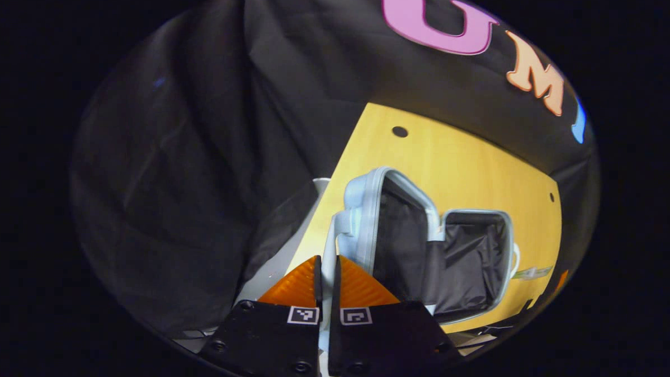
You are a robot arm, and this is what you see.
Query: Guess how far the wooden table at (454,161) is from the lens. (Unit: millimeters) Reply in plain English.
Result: In this image, the depth of the wooden table at (454,161) is roughly 484 mm.
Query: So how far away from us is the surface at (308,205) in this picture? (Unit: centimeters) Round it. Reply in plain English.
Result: The z-distance from the camera to the surface at (308,205) is 113 cm.
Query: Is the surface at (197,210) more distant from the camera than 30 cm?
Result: Yes
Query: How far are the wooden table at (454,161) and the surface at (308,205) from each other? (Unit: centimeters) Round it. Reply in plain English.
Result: Going straight from the wooden table at (454,161) to the surface at (308,205) covers 88 cm.
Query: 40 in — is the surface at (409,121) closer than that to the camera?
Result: Yes
